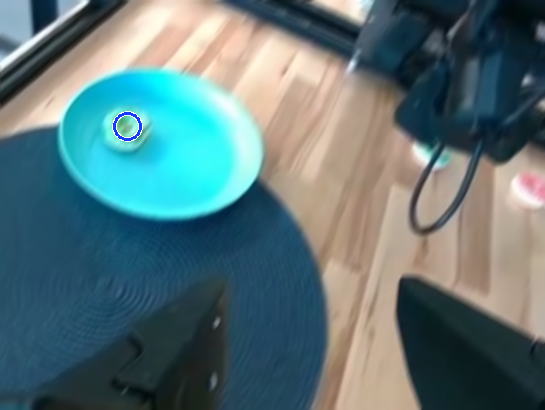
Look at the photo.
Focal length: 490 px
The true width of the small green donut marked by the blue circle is 5 centimetres.
